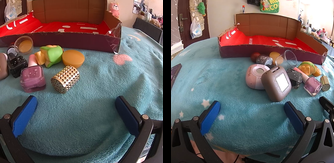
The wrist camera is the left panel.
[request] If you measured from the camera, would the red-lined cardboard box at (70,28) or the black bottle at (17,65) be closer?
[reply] the black bottle
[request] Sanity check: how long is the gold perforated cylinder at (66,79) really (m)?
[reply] roughly 0.037 meters
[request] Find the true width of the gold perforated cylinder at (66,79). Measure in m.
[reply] roughly 0.024 meters
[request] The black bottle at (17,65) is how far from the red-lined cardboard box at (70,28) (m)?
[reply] roughly 0.253 meters
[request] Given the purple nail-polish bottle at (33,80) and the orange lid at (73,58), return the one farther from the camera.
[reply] the orange lid
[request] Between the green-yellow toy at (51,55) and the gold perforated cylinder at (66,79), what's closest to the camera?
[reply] the gold perforated cylinder
